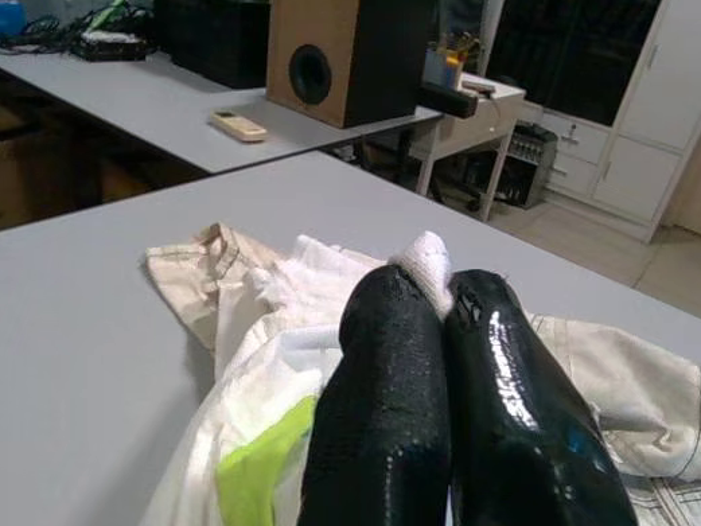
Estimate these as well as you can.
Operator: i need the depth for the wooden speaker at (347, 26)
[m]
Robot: That's 0.963 meters.
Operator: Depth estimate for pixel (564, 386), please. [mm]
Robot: The camera is 66 millimeters from pixel (564, 386).
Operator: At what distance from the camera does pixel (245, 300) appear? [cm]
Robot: That's 44.1 centimeters.
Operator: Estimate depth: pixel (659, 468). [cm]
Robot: It's about 38.3 centimeters away.
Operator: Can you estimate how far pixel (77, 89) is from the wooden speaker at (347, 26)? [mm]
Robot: Best guess: 498 millimeters.
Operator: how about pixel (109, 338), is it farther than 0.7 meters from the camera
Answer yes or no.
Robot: no
